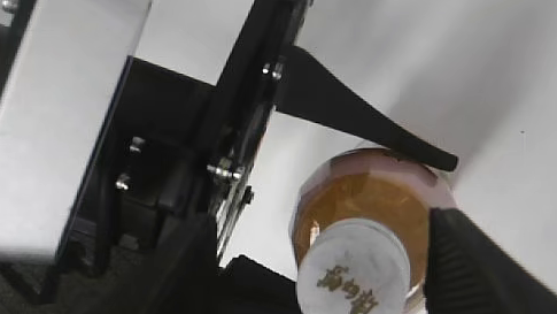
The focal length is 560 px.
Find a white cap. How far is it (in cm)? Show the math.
Position in the image: (353, 285)
Opposite edges: (308, 251), (402, 311)
Span in the image = sqrt((402 - 308)^2 + (311 - 251)^2) = 112 px
True span ≈ 2.9 cm
Depth = focal length * true span / span in the image = 560 * 2.9 / 112 = 14.5 cm
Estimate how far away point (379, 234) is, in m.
0.15
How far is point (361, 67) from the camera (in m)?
0.38
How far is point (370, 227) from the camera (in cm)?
15.6
